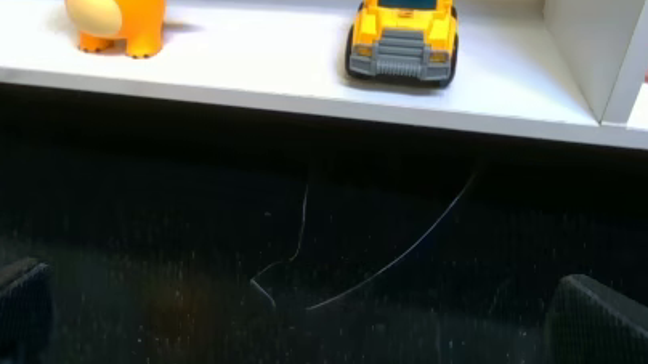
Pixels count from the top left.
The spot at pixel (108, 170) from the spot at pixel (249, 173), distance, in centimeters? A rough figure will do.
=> 11 centimeters
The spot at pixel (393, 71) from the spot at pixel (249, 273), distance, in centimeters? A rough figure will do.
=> 14 centimeters
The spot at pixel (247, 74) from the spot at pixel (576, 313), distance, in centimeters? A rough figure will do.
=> 26 centimeters
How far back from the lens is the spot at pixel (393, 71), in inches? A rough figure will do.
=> 11 inches
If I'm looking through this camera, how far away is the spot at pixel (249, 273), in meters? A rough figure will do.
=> 0.31 meters
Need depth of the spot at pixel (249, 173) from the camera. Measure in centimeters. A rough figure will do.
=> 39 centimeters
